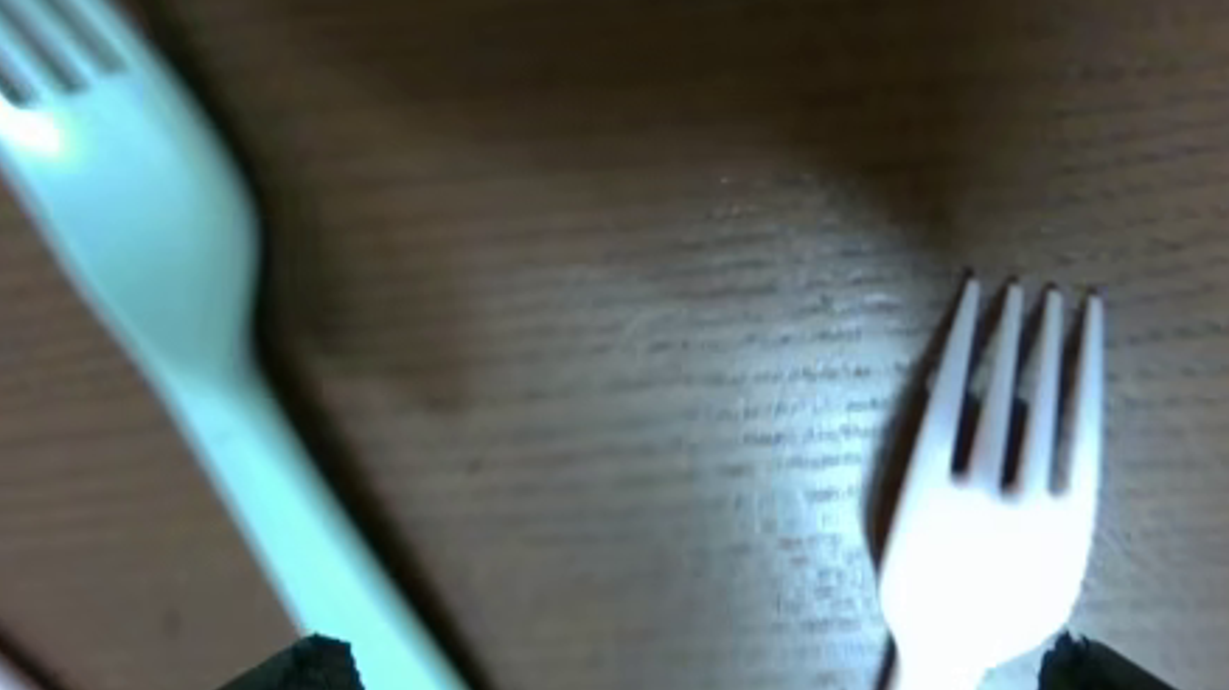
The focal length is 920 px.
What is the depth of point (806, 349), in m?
0.117
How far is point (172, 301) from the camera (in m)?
0.112
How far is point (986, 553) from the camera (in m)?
0.119
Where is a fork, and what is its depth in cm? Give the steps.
Location: (991, 537)
Edges: (883, 565), (1073, 603)
Size in pixels = sqrt((1073 - 883)**2 + (603 - 565)**2) = 194 px
Physical size ~ 2.5 cm
Distance = focal length * physical size / size in pixels = 920 * 2.5 / 194 = 11.9 cm
